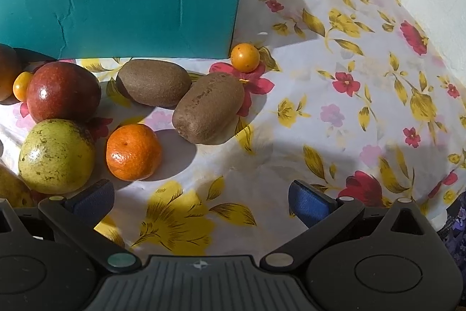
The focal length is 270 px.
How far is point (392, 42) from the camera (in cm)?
34.3
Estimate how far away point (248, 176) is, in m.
0.217
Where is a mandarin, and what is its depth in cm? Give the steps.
Position in the image: (133, 151)
Opposite edges: (105, 152), (162, 152)
Size in the image = 162 - 105 = 57 px
Actual size ~ 4.3 cm
Distance = focal length * actual size / size in the image = 270 * 4.3 / 57 = 20.4 cm
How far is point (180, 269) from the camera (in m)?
0.051
